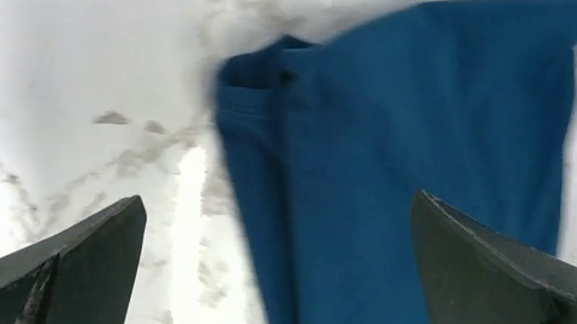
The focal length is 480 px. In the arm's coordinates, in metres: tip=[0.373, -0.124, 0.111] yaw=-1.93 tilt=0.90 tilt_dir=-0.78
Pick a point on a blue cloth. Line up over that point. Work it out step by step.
Blue cloth: pixel (445, 97)
Going straight down, the gripper lands at: (186, 171)
Error right in the image: about 0.142 m
Error up in the image: about 0.036 m
Image right, in the arm's axes = (cos(yaw), sin(yaw)) = (cos(-1.93), sin(-1.93)) = (-0.352, -0.936)
Image up, in the arm's axes = (-sin(yaw), cos(yaw)) = (0.936, -0.352)
Move = error right * image right + error up * image up = 0.142 * (-0.352, -0.936) + 0.036 * (0.936, -0.352) = (-0.016, -0.146) m
New position = tip + move = (0.373, -0.124) + (-0.016, -0.146) = (0.357, -0.270) m
Distance to move = sqrt((-0.016)^2 + (-0.146)^2) = 0.147 m
Already lined up (within 0.02 m)? 0.147 >= 0.02, so no
